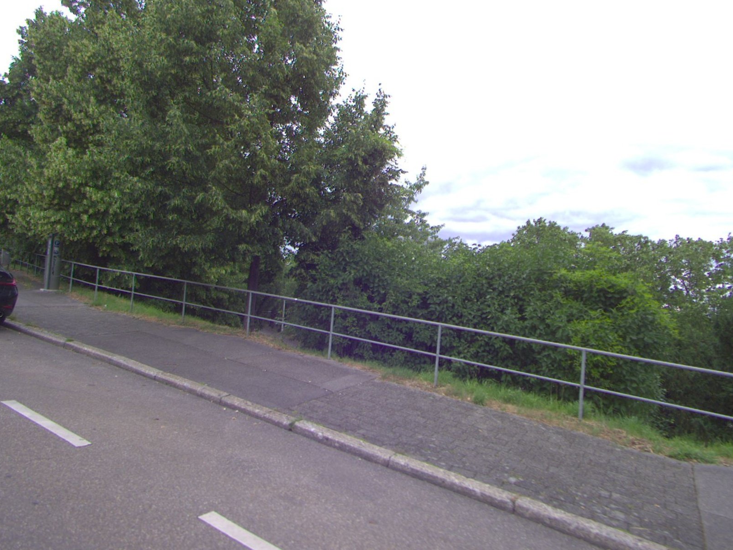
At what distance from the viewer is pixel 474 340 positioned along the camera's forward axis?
8.76 m

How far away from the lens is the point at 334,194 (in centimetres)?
1001

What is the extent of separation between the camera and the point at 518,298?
28.4 ft

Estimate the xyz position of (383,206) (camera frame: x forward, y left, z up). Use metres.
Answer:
(9.74, -0.37, 1.42)

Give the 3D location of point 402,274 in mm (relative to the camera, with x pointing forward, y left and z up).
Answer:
(8762, -714, 1)

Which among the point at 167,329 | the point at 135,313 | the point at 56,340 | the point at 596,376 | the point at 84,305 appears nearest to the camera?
the point at 596,376

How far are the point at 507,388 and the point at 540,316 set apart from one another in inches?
67.2

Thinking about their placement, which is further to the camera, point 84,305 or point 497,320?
point 84,305

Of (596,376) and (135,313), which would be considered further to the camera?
(135,313)

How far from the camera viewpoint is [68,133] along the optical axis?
1438cm

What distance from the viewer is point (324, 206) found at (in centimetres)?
1000

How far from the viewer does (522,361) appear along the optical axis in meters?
8.28

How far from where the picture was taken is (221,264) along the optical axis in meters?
8.98

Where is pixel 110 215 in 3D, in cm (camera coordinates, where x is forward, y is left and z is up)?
(1357, 749, 166)

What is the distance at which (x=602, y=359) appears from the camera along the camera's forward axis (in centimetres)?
685

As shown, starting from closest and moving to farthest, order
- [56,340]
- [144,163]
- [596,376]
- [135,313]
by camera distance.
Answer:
[596,376], [56,340], [144,163], [135,313]

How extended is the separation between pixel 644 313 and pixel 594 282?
884 millimetres

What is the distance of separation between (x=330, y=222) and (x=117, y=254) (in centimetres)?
839

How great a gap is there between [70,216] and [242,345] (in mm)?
8393

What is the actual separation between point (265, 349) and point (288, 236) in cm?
254

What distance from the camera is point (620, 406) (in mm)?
7318

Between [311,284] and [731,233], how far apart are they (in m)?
47.0

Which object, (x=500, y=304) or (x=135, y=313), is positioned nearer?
(x=500, y=304)
